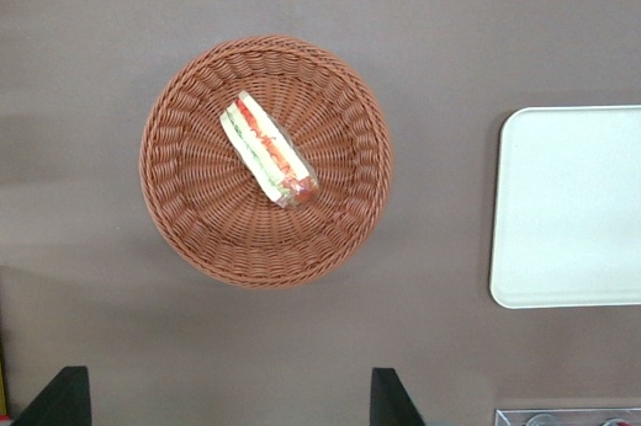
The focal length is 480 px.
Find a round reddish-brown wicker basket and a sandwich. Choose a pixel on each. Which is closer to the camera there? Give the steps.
Round reddish-brown wicker basket: pixel (168, 192), depth ≈ 58.3 cm
Sandwich: pixel (266, 152), depth ≈ 50.7 cm
Comparison: 50.7 < 58.3
Answer: sandwich
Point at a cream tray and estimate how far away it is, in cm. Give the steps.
Position in the image: (579, 207)
Edges: (575, 107), (575, 305)
Span in pixels = 305 − 107 = 198 px
True span ≈ 26.6 cm
Depth = focal length × true span / span in pixels = 480 × 26.6 / 198 = 64.5 cm
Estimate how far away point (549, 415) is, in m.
0.69
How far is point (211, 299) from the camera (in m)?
0.65
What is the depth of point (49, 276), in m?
0.64
